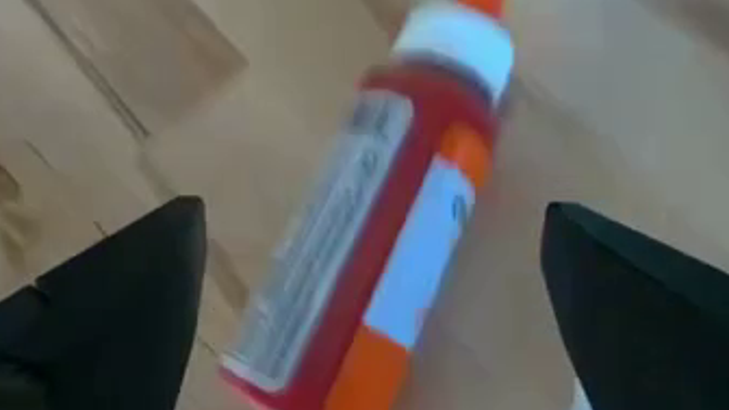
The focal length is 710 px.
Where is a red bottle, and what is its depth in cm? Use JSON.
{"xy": [315, 365], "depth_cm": 13.0}
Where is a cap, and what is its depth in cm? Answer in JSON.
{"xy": [456, 33], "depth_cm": 16.1}
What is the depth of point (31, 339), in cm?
6.2
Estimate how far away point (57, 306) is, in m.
0.07
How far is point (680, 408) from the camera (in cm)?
7.5
